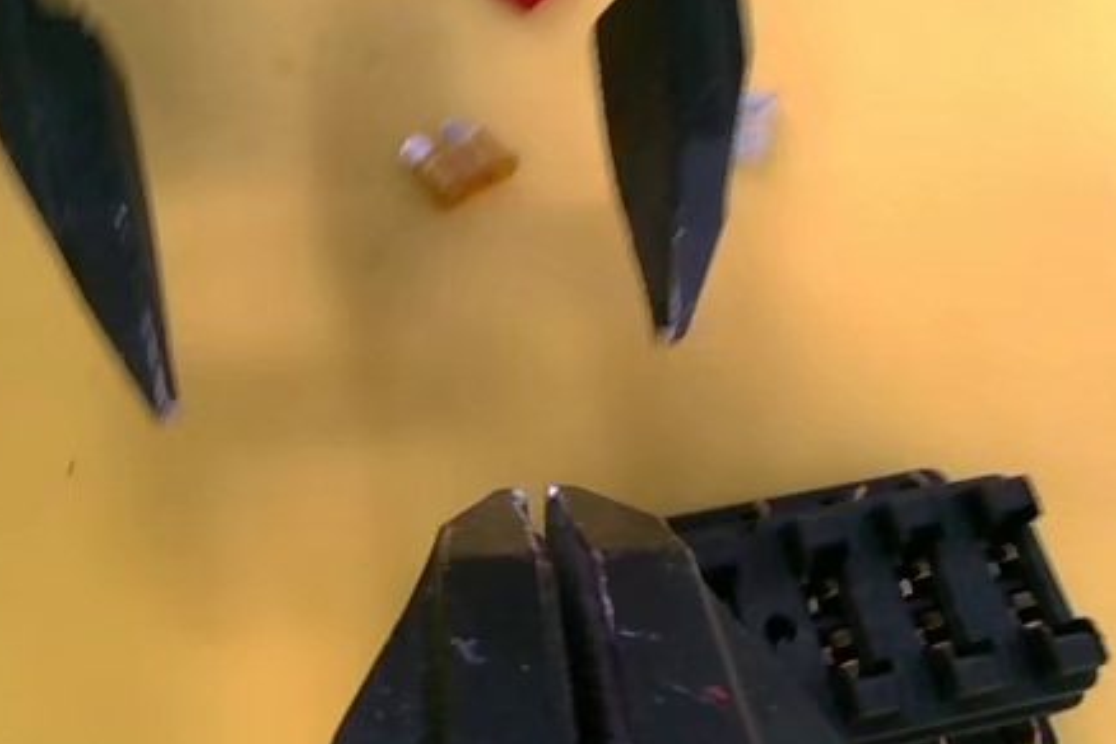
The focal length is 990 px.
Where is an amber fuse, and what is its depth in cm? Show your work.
Location: (457, 159)
Edge pixels: (416, 179), (494, 137)
Size in the image = sqrt((494 - 416)^2 + (179 - 137)^2) = 89 px
True size: about 1.9 cm
Distance = focal length * true size / size in the image = 990 * 1.9 / 89 = 21.1 cm
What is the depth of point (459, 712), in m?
0.06
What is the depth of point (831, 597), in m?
0.15
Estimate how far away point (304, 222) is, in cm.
19.9
